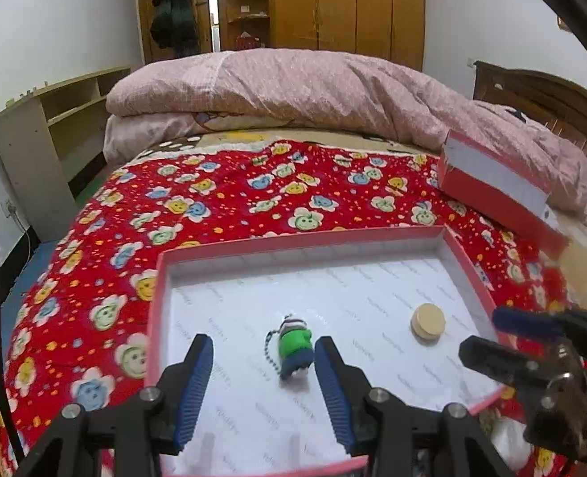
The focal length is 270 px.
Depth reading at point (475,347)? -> Estimated at 5 inches.
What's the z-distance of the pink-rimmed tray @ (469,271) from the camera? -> 9 inches.
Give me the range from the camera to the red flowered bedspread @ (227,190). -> It's 14 inches away.
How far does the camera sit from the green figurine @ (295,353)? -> Its depth is about 7 inches.
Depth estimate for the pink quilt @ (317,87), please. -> 24 inches from the camera.
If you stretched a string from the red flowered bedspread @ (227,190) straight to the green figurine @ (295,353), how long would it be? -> Looks like 10 inches.
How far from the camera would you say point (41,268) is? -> I'd estimate 34 inches.
